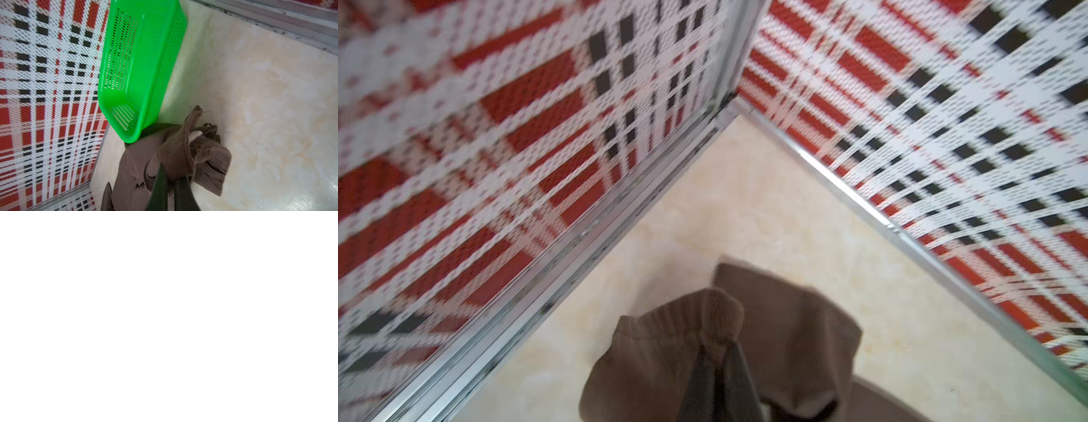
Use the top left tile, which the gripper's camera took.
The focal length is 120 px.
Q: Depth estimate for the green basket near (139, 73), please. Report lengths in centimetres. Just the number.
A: 42.7
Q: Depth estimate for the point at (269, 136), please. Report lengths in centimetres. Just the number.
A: 20.3
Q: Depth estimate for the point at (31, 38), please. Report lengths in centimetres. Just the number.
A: 31.7
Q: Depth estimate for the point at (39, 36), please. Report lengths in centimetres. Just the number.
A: 32.3
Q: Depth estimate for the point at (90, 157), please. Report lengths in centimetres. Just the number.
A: 73.9
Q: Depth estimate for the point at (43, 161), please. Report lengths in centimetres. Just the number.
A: 54.5
